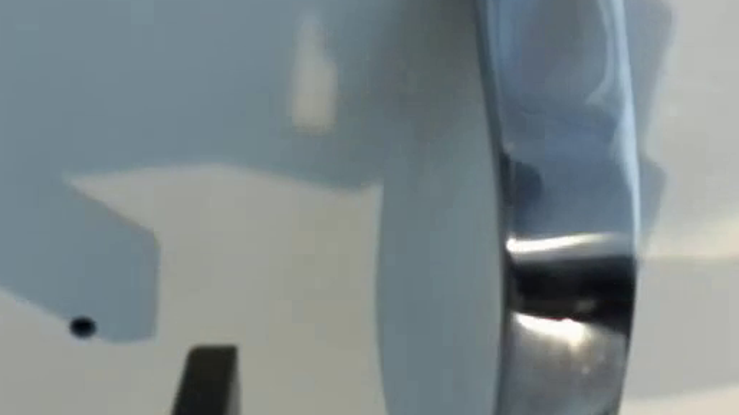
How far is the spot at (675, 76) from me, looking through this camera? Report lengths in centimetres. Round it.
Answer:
19 centimetres
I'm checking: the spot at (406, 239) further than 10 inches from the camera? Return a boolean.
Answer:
false
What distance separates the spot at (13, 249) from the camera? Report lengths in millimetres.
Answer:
180 millimetres
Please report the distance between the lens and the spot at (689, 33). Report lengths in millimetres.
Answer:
184 millimetres
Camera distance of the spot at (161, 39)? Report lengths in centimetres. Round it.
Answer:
17 centimetres
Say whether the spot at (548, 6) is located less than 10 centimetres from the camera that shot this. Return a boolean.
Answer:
false
